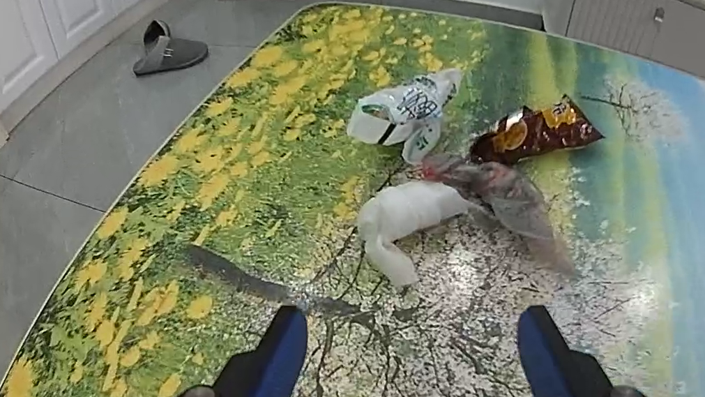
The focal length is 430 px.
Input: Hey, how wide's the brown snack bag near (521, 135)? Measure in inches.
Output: about 1.4 inches
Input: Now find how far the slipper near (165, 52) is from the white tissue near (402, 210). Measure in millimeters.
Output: about 1400 millimeters
